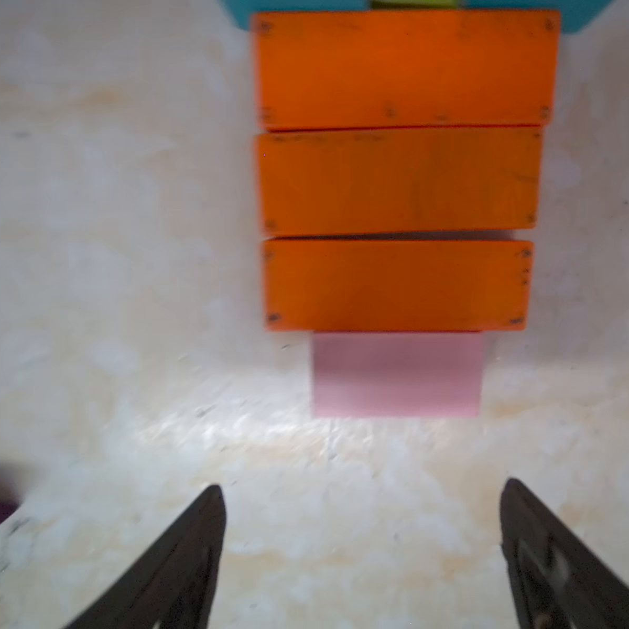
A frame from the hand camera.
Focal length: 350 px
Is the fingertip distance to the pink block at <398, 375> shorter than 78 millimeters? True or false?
true
